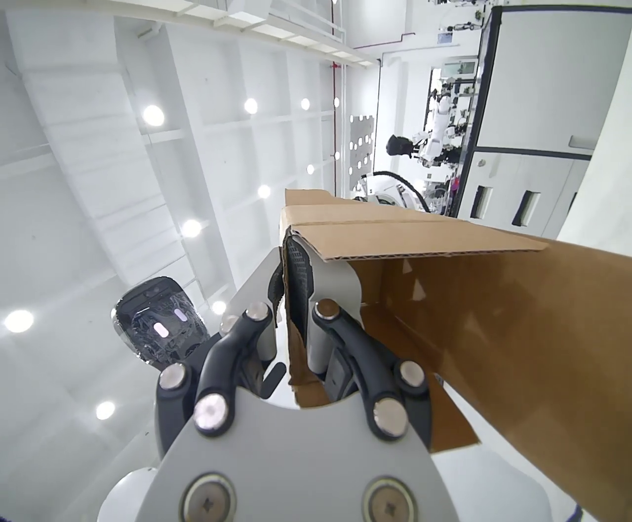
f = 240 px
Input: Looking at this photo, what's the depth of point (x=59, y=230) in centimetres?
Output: around 355 cm
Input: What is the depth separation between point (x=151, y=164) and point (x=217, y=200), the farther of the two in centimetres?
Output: around 68 cm
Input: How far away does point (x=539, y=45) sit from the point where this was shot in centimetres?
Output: around 54 cm
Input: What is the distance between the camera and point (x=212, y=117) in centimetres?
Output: around 458 cm
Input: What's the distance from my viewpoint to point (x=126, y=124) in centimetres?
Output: around 373 cm
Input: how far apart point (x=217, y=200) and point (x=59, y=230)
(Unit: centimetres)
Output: around 251 cm
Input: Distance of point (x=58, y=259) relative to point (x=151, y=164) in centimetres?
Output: around 211 cm
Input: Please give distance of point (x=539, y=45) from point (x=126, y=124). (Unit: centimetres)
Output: around 506 cm
